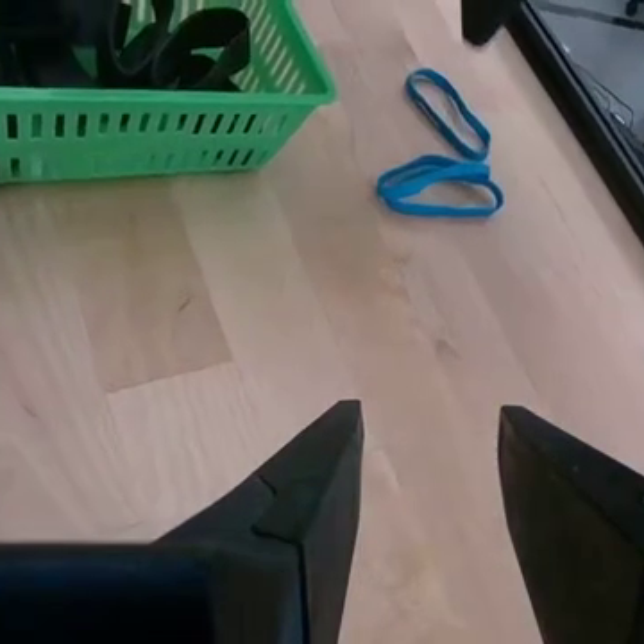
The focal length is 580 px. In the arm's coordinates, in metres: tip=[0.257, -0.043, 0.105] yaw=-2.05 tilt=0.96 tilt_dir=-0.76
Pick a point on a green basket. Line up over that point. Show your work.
Green basket: pixel (6, 135)
Spot straight below the gripper: (285, 543)
Error right in the image: about -0.115 m
Error up in the image: about 0.111 m
Image right, in the arm's axes = (cos(yaw), sin(yaw)) = (cos(-2.05), sin(-2.05)) = (-0.461, -0.887)
Image up, in the arm's axes = (-sin(yaw), cos(yaw)) = (0.887, -0.461)
Move = error right * image right + error up * image up = -0.115 * (-0.461, -0.887) + 0.111 * (0.887, -0.461) = (0.151, 0.051) m
Target = tip + move = (0.257, -0.043) + (0.151, 0.051) = (0.408, 0.008) m
Length of the move = sqrt(0.151^2 + 0.051^2) = 0.159 m
Already lined up (within 0.02 m)? 0.159 >= 0.02, so no
